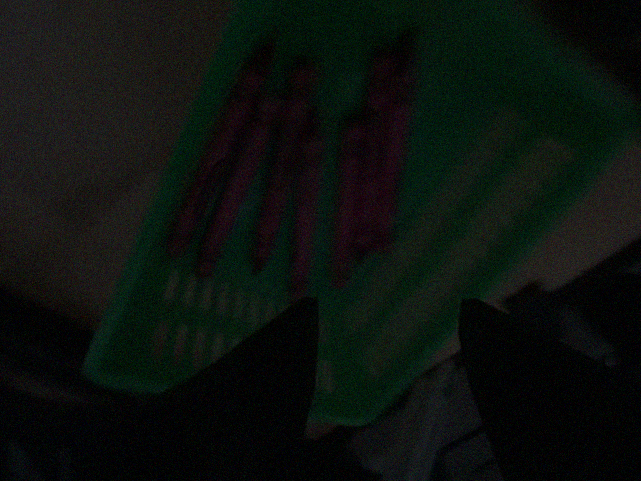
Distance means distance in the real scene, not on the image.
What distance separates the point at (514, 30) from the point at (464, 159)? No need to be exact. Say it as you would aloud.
eight centimetres
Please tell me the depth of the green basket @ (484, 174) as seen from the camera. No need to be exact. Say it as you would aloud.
sixteen centimetres
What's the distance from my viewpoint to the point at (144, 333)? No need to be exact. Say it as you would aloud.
sixteen centimetres
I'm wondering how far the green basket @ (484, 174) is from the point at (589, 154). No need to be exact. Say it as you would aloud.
four centimetres
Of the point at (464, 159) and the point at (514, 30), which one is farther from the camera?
the point at (464, 159)
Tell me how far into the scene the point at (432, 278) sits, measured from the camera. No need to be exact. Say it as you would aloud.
seventeen centimetres
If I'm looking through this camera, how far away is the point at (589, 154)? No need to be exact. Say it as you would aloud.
thirteen centimetres
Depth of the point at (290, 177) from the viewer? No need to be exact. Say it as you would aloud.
seventeen centimetres
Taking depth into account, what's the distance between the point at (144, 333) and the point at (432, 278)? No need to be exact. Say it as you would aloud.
eleven centimetres
